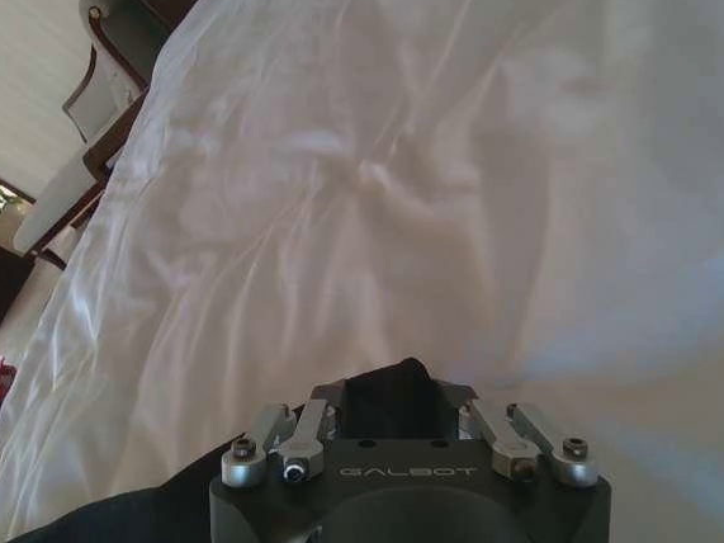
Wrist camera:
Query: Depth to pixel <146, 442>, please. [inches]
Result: I'd say 13.6 in.
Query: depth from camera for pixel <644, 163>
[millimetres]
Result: Approximately 207 mm.
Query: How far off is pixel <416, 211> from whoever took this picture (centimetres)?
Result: Estimated at 29.8 cm.
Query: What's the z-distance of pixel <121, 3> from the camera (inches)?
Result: Its depth is about 104.2 in.
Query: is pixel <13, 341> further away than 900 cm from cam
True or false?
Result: false
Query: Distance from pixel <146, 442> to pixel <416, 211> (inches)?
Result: Estimated: 9.7 in.
